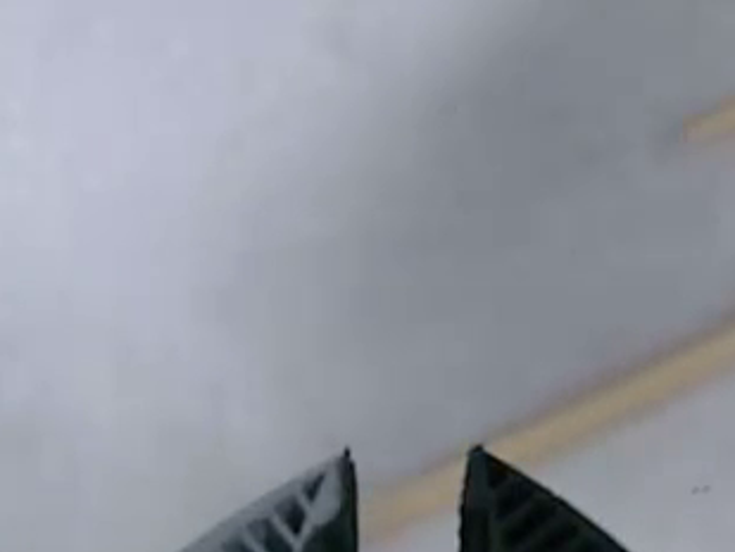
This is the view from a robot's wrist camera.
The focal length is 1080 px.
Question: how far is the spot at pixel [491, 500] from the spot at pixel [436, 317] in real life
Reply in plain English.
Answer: The 3D distance between the spot at pixel [436, 317] and the spot at pixel [491, 500] comes to 2.0 inches.

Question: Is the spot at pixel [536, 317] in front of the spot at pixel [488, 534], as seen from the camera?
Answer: No

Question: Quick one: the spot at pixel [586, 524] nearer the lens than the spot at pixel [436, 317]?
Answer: Yes

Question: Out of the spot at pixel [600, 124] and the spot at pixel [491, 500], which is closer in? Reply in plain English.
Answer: In the depth comparison of the spot at pixel [600, 124] and the spot at pixel [491, 500], the closer one is the spot at pixel [491, 500].

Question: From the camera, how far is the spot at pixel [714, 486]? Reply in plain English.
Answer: Along the camera's viewing axis, the spot at pixel [714, 486] is 6.0 inches out.

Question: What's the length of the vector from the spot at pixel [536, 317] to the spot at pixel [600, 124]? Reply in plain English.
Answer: distance from the spot at pixel [536, 317] to the spot at pixel [600, 124] is roughly 1.3 inches

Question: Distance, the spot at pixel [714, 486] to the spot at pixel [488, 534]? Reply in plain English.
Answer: The straight-line distance between the spot at pixel [714, 486] and the spot at pixel [488, 534] is 2.0 inches.

